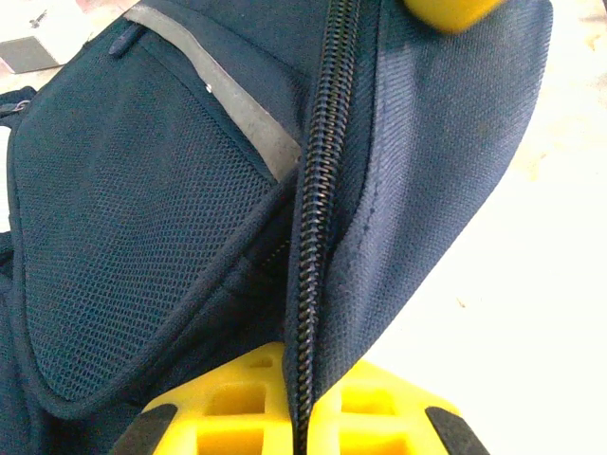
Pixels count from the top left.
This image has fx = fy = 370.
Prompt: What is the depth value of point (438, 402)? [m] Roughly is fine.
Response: 0.07 m

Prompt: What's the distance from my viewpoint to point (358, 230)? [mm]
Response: 66 mm

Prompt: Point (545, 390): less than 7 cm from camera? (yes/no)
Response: No

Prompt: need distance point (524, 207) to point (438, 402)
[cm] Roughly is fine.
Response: 20 cm

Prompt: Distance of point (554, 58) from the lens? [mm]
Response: 301 mm

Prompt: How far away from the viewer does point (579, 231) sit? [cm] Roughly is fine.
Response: 21 cm

